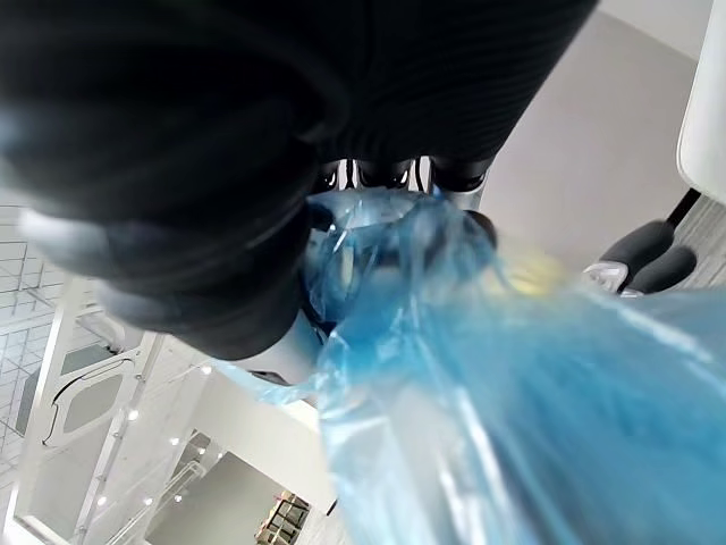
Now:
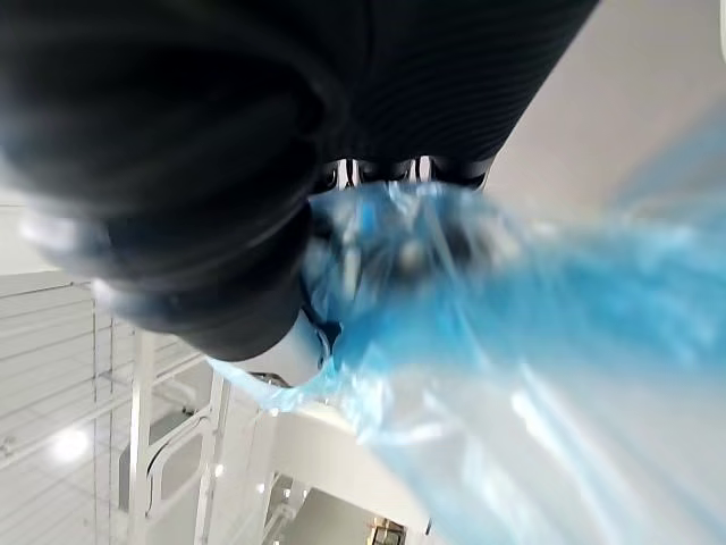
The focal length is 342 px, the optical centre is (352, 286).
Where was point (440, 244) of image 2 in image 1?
hidden
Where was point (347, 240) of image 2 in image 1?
moved
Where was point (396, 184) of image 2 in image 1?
hidden
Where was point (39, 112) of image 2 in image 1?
on the gripper
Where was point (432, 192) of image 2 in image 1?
hidden
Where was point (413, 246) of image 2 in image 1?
hidden
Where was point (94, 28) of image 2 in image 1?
on the gripper
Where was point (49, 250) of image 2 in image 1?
on the gripper
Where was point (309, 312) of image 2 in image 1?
on the gripper
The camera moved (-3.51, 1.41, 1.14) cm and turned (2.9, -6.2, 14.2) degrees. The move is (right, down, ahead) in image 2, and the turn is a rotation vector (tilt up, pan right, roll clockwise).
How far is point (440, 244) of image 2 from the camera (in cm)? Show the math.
In image 1: hidden, so can't triangulate
Estimated depth ≈ 10.6 cm
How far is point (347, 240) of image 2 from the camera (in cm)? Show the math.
In image 1: it moved, so can't triangulate
Estimated depth ≈ 10.2 cm
